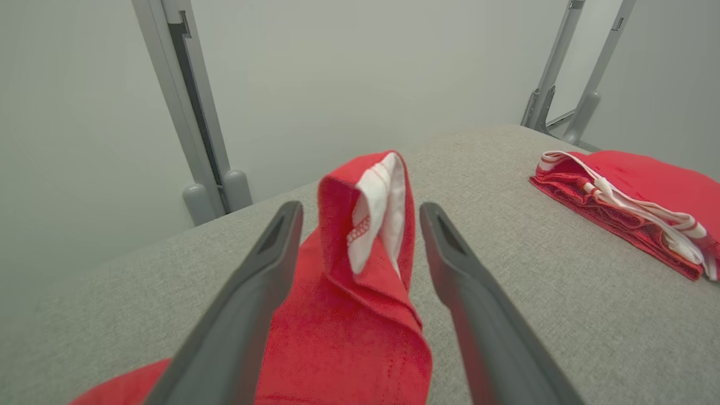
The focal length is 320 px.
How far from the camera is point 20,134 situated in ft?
1.217

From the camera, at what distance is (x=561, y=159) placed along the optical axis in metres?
0.325

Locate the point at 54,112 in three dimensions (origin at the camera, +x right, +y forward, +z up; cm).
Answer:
(-37.7, 38.1, 11.1)

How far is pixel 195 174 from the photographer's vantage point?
0.531 meters

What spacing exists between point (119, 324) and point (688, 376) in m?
0.375

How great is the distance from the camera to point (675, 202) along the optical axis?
0.294 meters

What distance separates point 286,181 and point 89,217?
1.041ft

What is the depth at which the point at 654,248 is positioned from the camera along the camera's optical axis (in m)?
0.267

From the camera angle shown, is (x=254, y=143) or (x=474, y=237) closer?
(x=474, y=237)

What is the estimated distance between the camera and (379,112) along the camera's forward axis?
0.692 meters

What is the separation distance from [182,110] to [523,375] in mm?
534

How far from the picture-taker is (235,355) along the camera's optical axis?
6.2 centimetres

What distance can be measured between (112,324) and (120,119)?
0.328 m

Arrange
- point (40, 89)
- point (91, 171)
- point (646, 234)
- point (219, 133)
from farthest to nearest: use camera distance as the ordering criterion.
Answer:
point (219, 133), point (91, 171), point (40, 89), point (646, 234)

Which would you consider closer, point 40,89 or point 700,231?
point 700,231

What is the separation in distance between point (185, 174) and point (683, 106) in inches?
45.87

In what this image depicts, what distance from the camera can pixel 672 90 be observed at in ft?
2.496

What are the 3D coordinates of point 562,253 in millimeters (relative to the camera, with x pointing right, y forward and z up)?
(175, 266, -44)

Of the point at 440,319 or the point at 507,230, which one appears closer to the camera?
the point at 440,319

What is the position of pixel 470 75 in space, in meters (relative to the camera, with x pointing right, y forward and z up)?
(0.289, 0.804, 0.334)

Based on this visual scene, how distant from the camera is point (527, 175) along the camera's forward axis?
366 millimetres

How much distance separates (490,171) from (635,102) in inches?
33.24

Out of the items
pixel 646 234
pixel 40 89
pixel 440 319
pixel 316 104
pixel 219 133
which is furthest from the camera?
pixel 316 104
